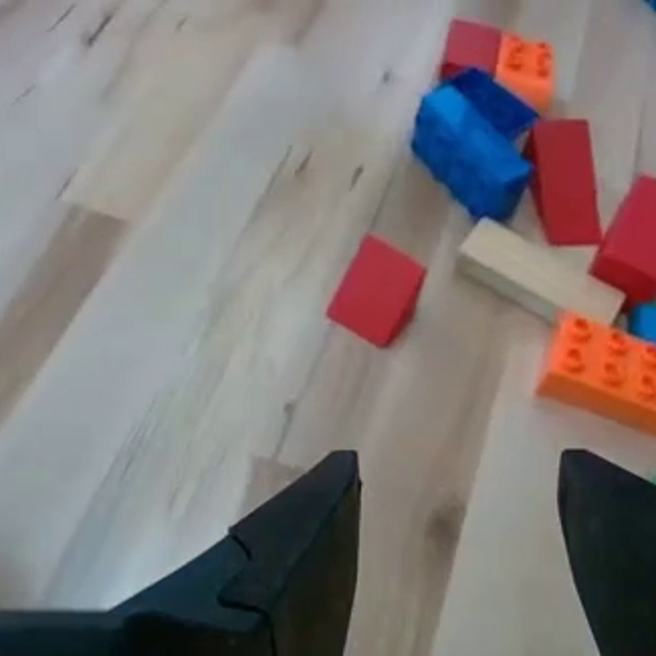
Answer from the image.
Question: Relative to the photo, should the small red cube-like brick seen at (372, 305) be pushed down or up so it arrives at the red block seen at (560, 148)?
(a) down (b) up
Answer: (b)

Question: The direction from the orange brick seen at (614, 374) to the red block seen at (560, 148) in the image: down or up?
(a) up (b) down
Answer: (a)

Question: Is the small red cube-like brick seen at (372, 305) too wide for the fingers, given they open to 1 cm?
(a) Yes (b) No
Answer: (a)

